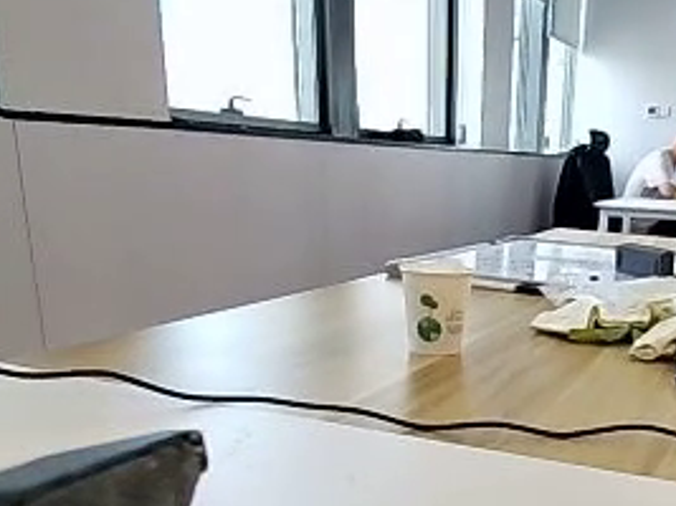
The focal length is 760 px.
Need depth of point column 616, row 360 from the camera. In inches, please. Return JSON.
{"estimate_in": 27.1}
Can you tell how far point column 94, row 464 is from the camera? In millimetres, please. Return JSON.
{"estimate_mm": 77}
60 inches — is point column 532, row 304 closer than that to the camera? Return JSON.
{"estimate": true}
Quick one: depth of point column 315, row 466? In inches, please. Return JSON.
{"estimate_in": 17.1}
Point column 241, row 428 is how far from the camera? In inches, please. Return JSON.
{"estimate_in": 19.6}
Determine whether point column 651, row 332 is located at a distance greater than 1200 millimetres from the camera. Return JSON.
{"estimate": false}
